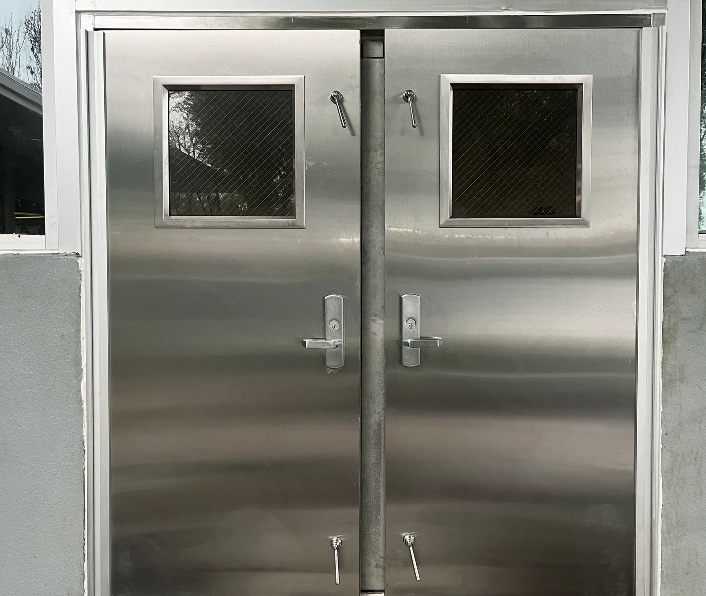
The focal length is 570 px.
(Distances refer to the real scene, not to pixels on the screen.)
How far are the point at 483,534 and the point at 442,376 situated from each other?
557 millimetres

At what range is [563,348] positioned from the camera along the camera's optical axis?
1906mm

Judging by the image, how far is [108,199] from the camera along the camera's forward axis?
1.91 m

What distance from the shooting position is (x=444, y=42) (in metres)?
1.83

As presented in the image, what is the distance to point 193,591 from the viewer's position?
2.01 m

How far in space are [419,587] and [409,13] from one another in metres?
1.92

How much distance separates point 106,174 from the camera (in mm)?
1901

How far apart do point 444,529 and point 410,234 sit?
100 centimetres

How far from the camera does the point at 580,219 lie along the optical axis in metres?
1.85

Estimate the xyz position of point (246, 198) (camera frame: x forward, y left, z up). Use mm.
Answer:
(1905, 353, 330)

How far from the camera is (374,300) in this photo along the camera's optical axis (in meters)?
1.96

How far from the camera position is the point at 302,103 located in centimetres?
186

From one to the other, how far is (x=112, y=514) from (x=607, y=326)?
178cm

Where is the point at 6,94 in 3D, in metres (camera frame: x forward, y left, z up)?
(1.92, 1.14, 0.68)

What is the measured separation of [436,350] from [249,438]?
69 cm

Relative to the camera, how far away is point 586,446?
6.34 ft

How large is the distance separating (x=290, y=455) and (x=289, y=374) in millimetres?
272

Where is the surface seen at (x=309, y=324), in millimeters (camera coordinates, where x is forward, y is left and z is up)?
(1915, 143, -86)
